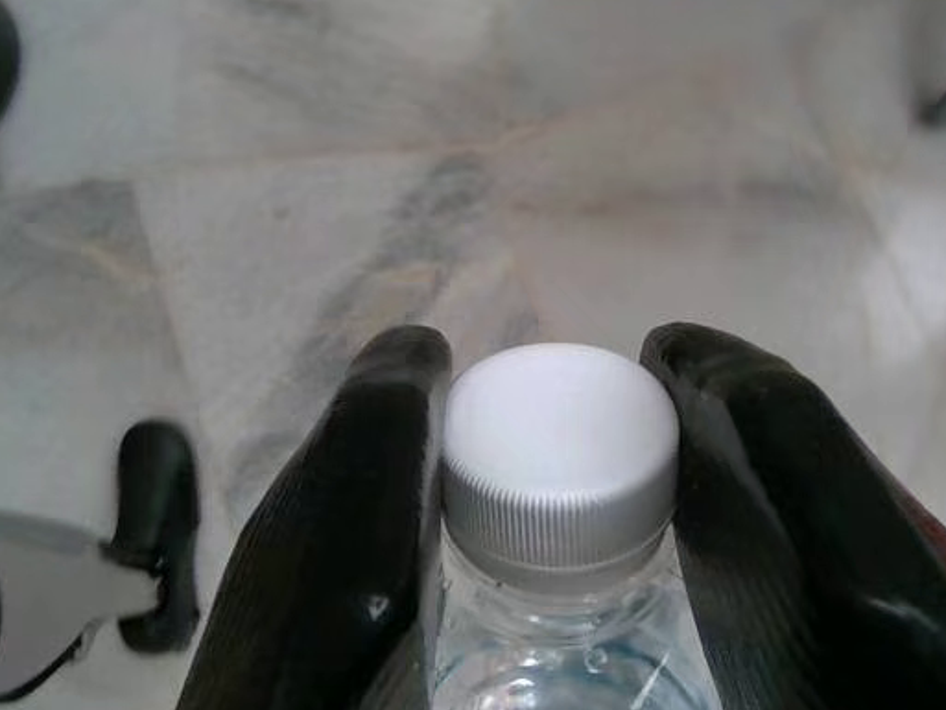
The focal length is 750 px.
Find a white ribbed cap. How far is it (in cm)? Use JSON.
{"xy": [563, 456], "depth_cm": 7.8}
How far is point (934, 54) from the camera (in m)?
0.750
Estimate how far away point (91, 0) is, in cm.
80.3
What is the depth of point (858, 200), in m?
0.681
